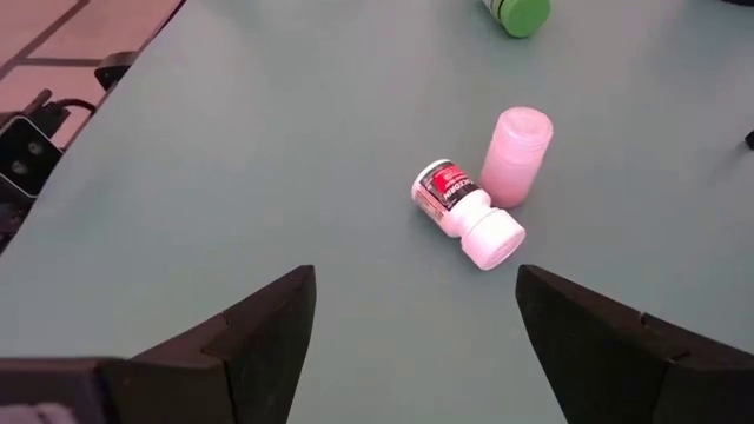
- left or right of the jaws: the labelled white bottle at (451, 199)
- Right.
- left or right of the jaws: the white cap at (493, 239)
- Right.
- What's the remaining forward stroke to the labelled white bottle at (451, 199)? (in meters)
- About 0.114 m.
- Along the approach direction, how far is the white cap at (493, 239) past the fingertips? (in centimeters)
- About 9.4 cm.
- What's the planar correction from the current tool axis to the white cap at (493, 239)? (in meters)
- 0.052 m to the right, 0.031 m down.
